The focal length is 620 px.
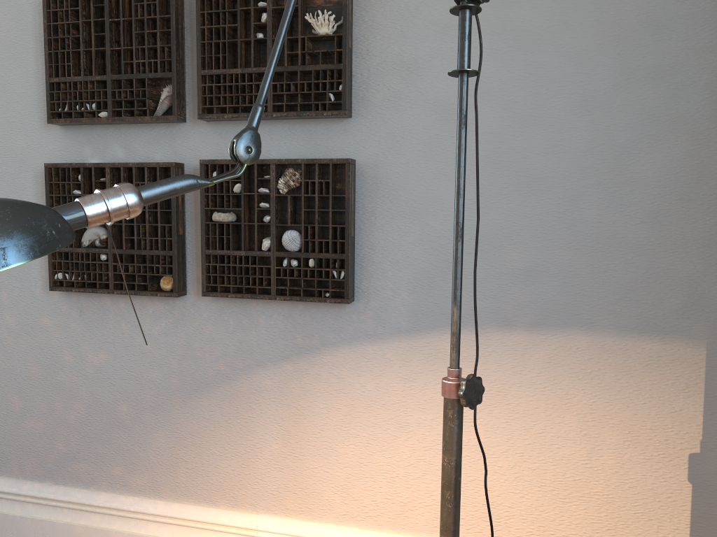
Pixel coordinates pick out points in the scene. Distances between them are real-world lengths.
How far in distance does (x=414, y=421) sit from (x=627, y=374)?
0.60 meters

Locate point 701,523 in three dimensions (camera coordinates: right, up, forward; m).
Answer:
(0.90, -0.68, 1.63)

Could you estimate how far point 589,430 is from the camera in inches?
66.4

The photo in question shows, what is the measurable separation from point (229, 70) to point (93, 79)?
464mm

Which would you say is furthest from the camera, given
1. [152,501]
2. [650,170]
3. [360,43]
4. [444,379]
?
[152,501]

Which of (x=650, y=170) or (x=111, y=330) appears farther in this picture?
(x=111, y=330)

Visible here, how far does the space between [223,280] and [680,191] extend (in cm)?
130

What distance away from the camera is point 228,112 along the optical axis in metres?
1.85

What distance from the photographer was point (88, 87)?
1953 mm

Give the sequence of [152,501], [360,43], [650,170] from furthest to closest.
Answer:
[152,501], [360,43], [650,170]

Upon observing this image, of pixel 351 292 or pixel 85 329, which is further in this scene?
pixel 85 329

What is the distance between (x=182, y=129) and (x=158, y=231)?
1.08 ft

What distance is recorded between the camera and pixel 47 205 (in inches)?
78.7

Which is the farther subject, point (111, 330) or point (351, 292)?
point (111, 330)

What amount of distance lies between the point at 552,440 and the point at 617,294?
44 cm

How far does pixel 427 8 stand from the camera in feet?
5.73

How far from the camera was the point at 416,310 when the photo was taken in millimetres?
1790

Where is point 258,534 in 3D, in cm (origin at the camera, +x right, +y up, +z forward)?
(-31, -83, 191)

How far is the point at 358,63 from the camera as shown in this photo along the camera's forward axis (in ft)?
5.91

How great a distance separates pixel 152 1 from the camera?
191cm

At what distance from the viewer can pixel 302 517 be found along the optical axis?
1904mm

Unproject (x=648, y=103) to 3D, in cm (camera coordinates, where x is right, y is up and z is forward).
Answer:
(75, 42, 162)

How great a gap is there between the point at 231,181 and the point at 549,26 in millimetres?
987
